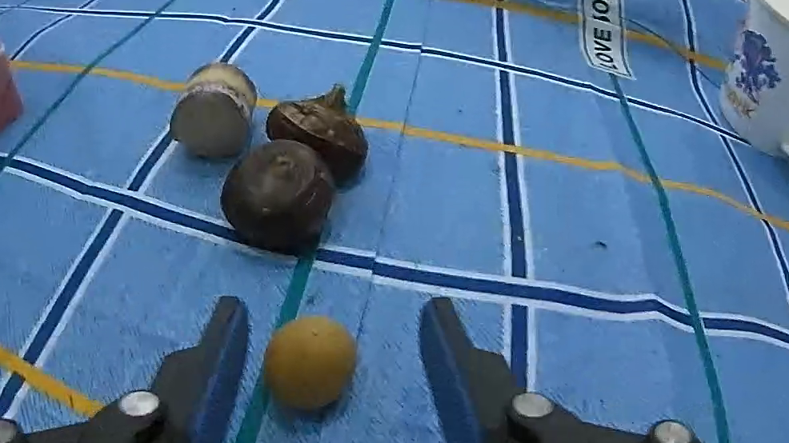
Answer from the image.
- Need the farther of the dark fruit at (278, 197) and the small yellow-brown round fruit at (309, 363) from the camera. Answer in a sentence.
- Ranking the dark fruit at (278, 197) and the small yellow-brown round fruit at (309, 363) by depth, the farther comes out as the dark fruit.
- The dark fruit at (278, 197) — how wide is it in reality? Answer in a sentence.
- The span of the dark fruit at (278, 197) from edge to edge is 38 mm.
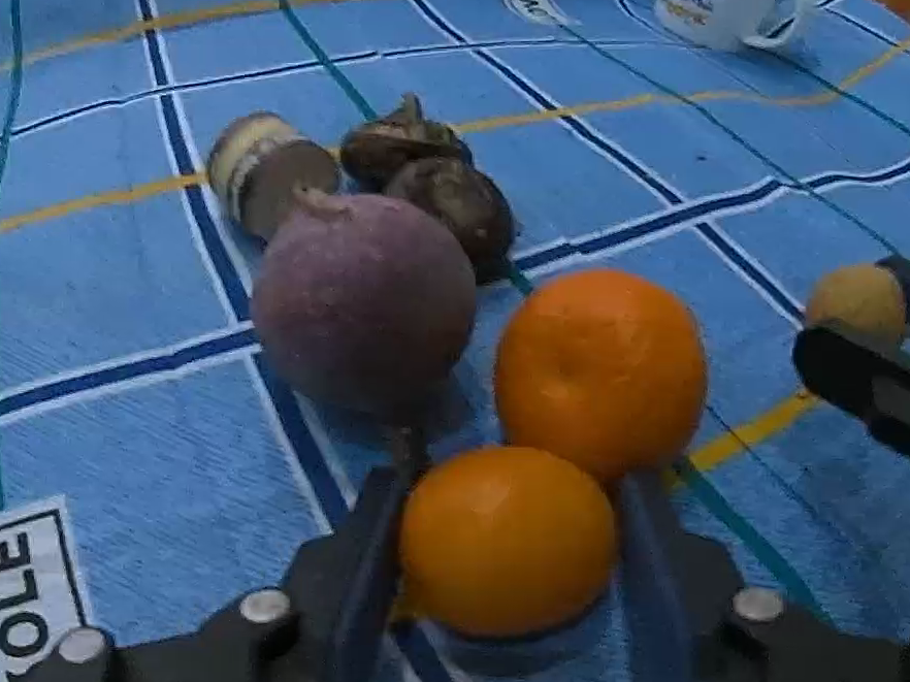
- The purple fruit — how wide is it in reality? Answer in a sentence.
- The span of the purple fruit from edge to edge is 46 mm.
